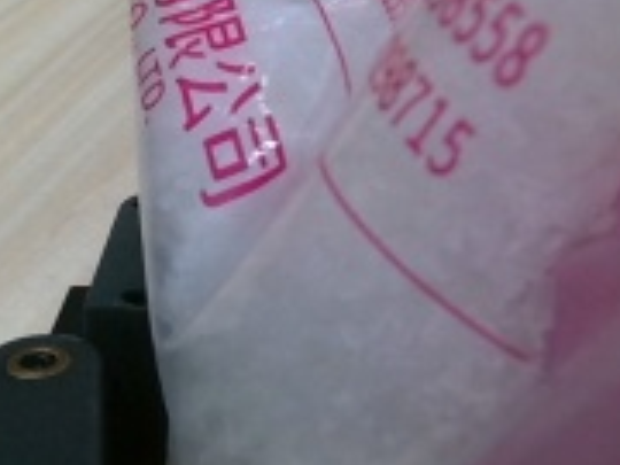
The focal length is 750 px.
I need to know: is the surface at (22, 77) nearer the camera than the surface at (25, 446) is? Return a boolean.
False
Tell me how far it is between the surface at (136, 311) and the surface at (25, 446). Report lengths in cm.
2.3 cm
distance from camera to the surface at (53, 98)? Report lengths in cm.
20.8 cm
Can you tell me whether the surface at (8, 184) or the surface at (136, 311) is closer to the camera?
The surface at (136, 311)
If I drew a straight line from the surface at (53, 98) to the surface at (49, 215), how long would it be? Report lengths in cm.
4.4 cm
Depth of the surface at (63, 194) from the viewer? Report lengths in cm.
18.5 cm
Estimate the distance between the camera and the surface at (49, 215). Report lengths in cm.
18.1 cm
